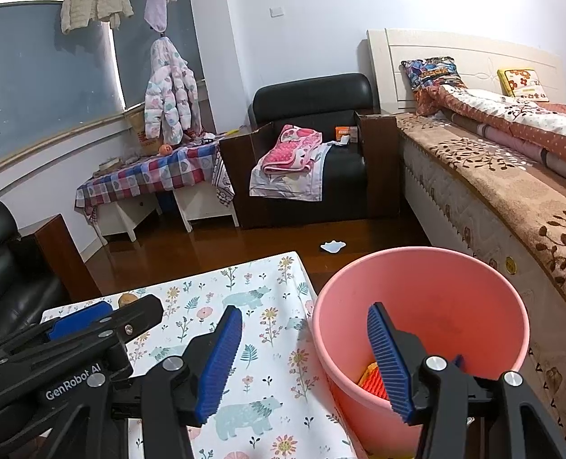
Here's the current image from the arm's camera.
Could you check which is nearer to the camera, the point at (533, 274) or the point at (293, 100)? point at (533, 274)
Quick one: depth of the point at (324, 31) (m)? 1.60
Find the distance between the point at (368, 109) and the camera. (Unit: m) 1.64
